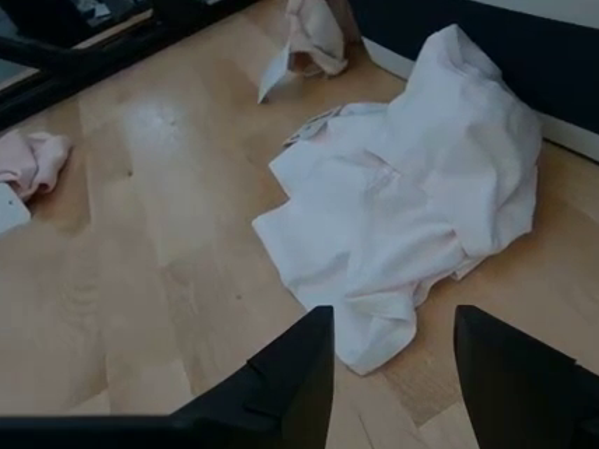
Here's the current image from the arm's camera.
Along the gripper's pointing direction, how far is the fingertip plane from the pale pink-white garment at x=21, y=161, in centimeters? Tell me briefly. I'd say 31.0 centimeters.
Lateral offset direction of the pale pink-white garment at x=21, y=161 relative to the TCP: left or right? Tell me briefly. The pale pink-white garment at x=21, y=161? left.
